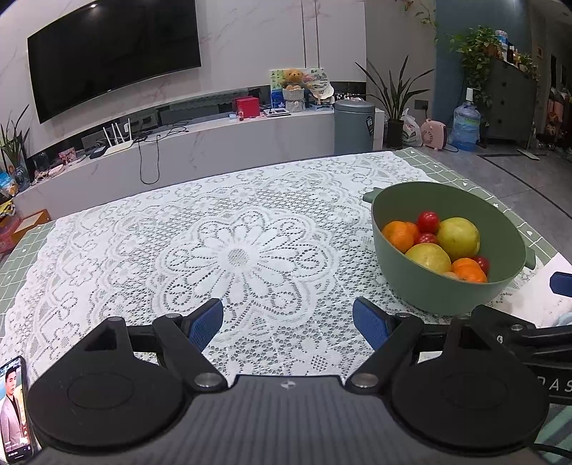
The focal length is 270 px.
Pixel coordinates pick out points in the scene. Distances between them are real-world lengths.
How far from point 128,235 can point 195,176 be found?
124.3 cm

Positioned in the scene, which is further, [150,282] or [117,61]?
[117,61]

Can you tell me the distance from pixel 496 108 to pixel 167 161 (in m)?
2.964

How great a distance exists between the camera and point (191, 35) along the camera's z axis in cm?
118.1

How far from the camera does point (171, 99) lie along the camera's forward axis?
1.463m

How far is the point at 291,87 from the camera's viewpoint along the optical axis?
1.564 m

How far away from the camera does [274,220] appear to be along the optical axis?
0.424 meters

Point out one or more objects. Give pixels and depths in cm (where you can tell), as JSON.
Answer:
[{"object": "green bowl", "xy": [429, 290], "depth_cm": 21.7}, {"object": "phone", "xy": [14, 411]}]

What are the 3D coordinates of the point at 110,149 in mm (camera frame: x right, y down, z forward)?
(-1133, -574, 1372)

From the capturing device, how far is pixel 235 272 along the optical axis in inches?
13.14

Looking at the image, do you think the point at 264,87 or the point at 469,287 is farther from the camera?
the point at 264,87

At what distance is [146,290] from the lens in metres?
0.311

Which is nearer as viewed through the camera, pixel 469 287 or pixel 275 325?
pixel 469 287

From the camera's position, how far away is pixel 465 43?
154.1 cm

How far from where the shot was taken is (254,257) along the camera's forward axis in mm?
355

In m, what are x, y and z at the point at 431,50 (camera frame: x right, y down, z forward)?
(1.270, -1.658, 1.645)

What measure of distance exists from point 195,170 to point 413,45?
201.4 centimetres

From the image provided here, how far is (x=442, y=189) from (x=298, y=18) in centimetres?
175.9
